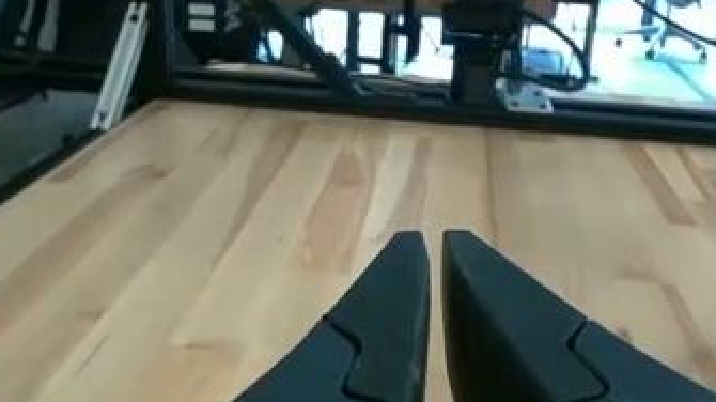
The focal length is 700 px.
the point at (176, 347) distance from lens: 39.1 centimetres
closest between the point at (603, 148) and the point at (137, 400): The point at (137, 400)
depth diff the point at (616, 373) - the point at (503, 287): -2.0 centimetres
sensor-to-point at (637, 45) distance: 434.8 centimetres
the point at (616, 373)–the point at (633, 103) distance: 80.3 centimetres
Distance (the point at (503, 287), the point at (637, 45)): 472.7 centimetres
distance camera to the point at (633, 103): 79.9 centimetres
